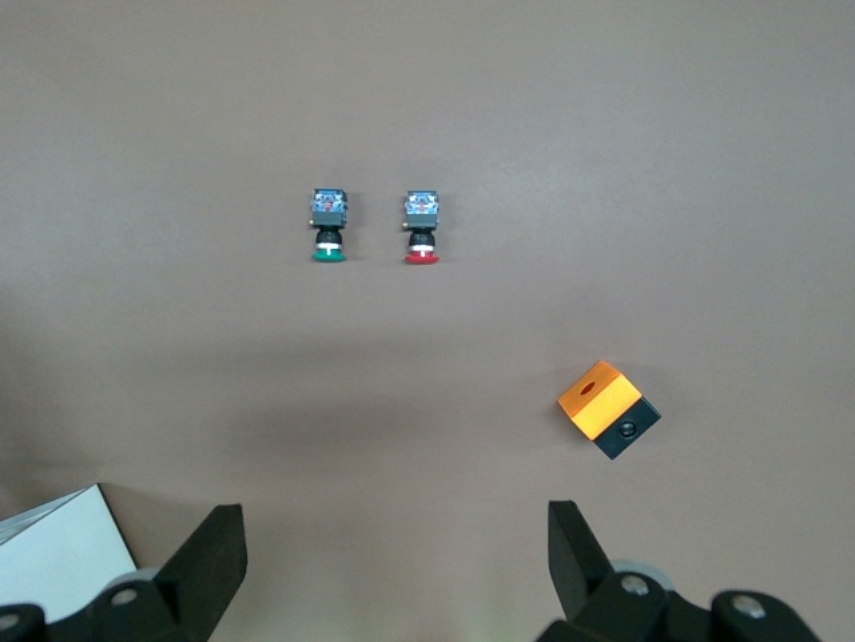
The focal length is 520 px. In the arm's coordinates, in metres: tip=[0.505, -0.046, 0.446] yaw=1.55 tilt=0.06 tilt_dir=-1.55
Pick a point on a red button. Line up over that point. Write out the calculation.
Red button: pixel (424, 225)
Where the gripper would land: (441, 327)
Gap right in the image ≈ -0.017 m
Gap up in the image ≈ 0.119 m
Image right, in the arm's axes = (cos(yaw), sin(yaw)) = (cos(1.55), sin(1.55)) = (0.021, 1.000)
Image up, in the arm's axes = (-sin(yaw), cos(yaw)) = (-1.000, 0.021)
Move = gap right * image right + gap up * image up = -0.017 * (0.021, 1.000) + 0.119 * (-1.000, 0.021) = (-0.119, -0.015) m
Goal = tip + move = (0.505, -0.046) + (-0.119, -0.015) = (0.386, -0.061) m
Distance to move = sqrt((-0.119)^2 + (-0.015)^2) = 0.120 m
Lined up before moving (within 0.02 m)? 0.120 >= 0.02, so no
